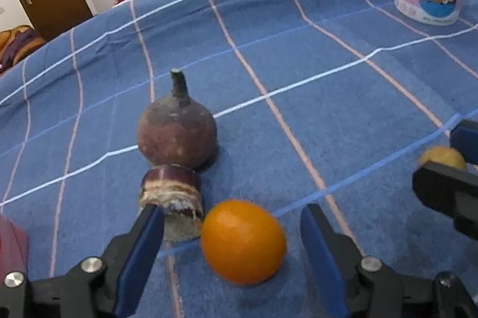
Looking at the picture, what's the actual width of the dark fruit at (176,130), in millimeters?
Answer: 46mm
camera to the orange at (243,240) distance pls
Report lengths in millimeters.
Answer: 106mm
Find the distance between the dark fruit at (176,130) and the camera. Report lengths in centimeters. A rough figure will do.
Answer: 15cm
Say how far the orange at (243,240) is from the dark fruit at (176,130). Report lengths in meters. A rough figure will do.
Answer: 0.07m
